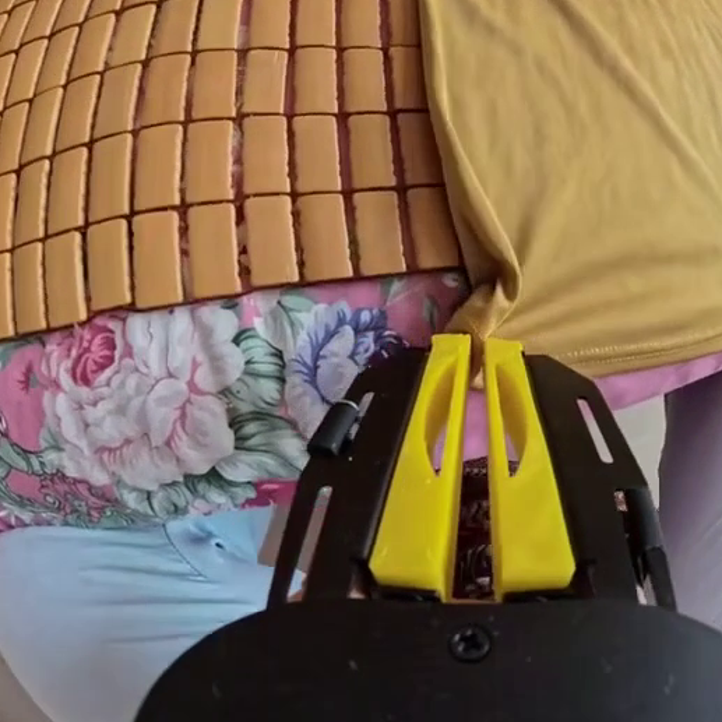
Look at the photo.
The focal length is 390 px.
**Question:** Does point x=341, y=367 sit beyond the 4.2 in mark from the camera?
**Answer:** Yep

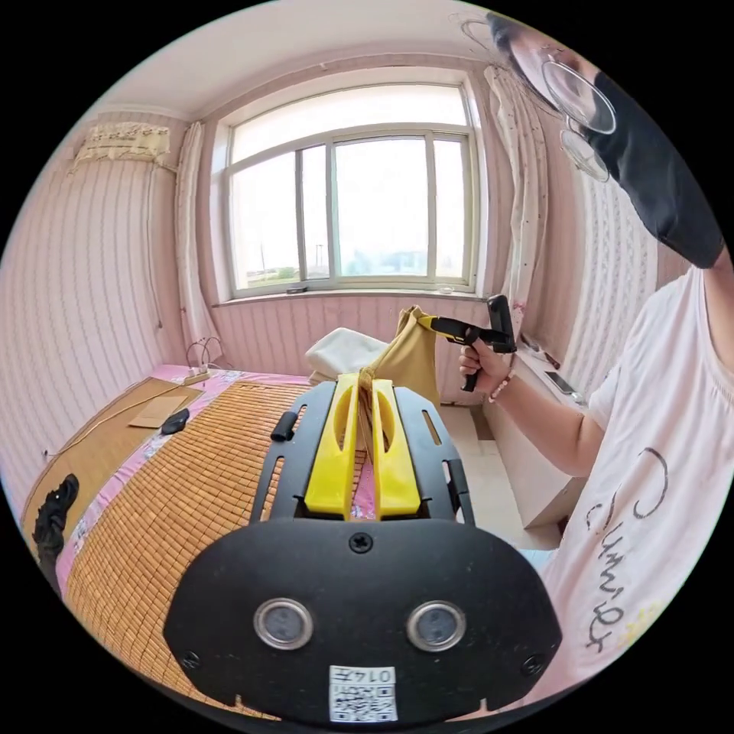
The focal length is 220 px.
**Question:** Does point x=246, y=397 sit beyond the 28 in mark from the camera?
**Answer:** Yep

